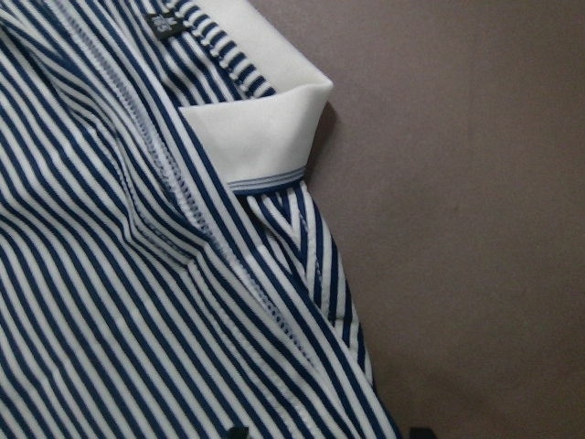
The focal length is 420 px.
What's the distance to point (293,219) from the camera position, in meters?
0.166

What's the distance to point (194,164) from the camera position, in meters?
0.171

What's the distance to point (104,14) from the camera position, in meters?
0.193

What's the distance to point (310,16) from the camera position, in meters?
0.193

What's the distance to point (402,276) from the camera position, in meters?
0.167

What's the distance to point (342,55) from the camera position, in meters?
0.188

